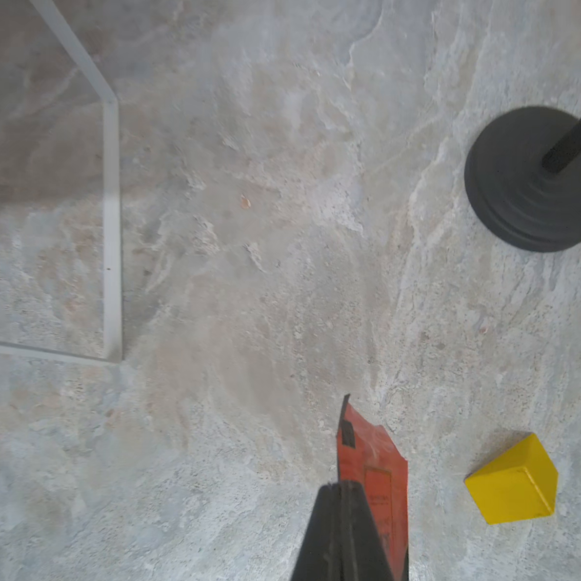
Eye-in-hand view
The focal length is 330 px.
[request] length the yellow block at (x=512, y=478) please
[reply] about 5.4 centimetres
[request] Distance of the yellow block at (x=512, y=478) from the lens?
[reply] about 19.7 centimetres
